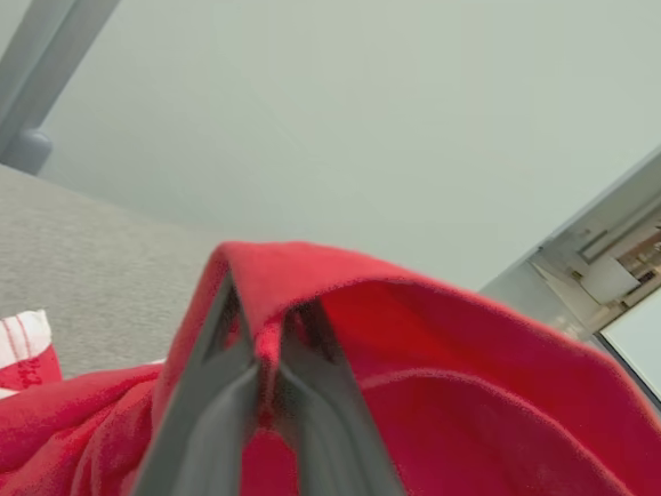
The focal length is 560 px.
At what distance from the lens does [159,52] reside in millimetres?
616

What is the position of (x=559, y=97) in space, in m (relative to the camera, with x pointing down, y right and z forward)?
(-0.238, 0.359, 0.949)

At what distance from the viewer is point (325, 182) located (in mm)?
873

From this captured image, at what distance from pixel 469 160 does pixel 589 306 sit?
3994mm

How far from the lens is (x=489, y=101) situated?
0.889m

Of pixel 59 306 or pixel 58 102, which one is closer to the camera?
pixel 59 306

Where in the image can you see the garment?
(425, 405)

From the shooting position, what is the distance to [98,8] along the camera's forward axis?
553 mm

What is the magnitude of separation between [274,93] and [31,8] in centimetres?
30.4

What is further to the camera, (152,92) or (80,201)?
(152,92)

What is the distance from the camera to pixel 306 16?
665 mm

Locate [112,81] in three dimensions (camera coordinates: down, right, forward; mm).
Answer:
(-193, -249, 616)

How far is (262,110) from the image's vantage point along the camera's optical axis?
731mm

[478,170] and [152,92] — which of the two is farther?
[478,170]

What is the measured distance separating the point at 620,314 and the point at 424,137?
3845 mm

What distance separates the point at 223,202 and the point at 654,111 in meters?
0.783

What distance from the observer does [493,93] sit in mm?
882

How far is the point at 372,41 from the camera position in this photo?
2.397 ft
